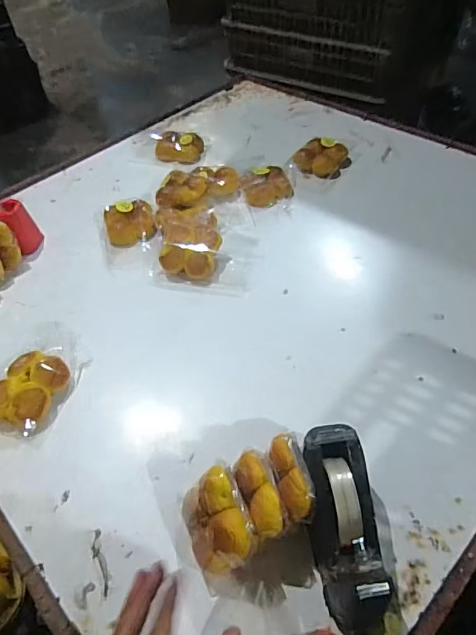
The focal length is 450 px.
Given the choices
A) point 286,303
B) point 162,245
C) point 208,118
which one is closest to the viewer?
point 286,303

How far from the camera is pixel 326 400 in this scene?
70.0 cm

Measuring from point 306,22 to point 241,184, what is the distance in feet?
1.971

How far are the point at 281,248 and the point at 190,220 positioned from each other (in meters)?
0.199

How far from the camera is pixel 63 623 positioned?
54.1cm

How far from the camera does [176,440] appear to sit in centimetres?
68.4

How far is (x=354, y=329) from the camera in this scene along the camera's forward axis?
77.5cm

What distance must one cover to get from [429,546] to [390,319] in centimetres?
35.1

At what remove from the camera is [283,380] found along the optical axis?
73.1cm

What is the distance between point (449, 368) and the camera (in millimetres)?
720

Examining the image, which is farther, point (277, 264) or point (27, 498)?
point (277, 264)

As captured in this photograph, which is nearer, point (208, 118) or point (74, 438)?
point (74, 438)

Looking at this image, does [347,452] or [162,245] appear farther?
[162,245]

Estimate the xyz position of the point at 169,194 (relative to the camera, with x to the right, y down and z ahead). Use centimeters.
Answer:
(-15.3, -27.5, 101.2)

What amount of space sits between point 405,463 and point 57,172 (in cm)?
104.7

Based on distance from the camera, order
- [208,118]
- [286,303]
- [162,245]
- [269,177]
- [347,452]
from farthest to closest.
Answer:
[208,118] → [269,177] → [162,245] → [286,303] → [347,452]

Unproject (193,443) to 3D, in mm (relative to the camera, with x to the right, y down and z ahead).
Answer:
(-67, 188, 679)

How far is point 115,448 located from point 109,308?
0.274 metres

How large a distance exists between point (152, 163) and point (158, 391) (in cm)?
68.5

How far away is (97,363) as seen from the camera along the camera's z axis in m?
0.775

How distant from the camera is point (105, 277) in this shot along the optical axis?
0.901 metres

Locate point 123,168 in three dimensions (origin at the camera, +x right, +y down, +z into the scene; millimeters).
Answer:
(-296, -385, 1171)

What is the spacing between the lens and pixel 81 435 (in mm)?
696
